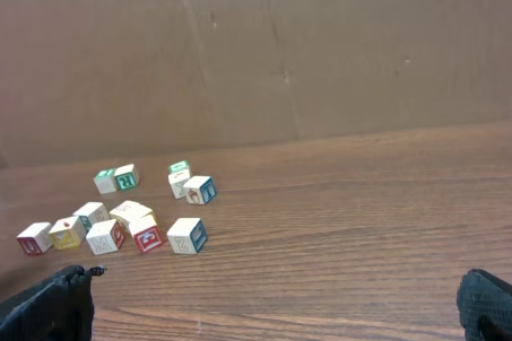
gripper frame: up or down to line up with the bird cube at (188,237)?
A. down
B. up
A

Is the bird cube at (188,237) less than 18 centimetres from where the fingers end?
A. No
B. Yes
A

